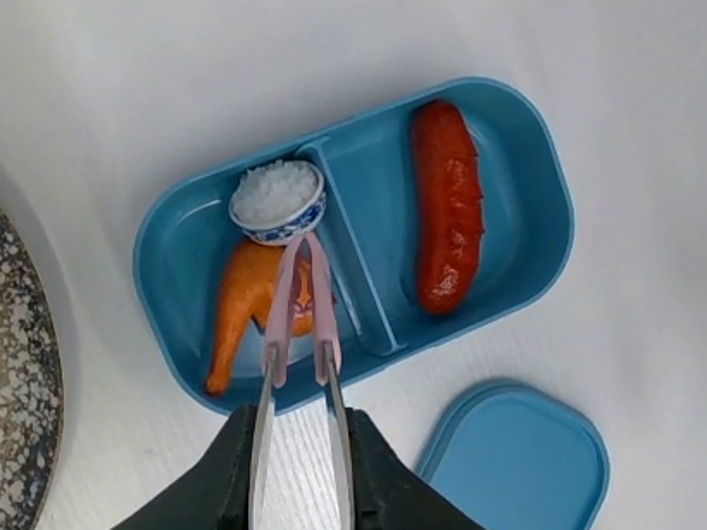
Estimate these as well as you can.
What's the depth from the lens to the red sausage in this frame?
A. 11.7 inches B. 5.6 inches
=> A.
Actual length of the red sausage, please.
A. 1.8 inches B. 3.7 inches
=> B.
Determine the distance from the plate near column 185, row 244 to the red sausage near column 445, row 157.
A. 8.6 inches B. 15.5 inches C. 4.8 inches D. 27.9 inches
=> C.
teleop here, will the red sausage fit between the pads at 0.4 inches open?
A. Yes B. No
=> B.
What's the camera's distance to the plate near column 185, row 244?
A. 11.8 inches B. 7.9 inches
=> A.
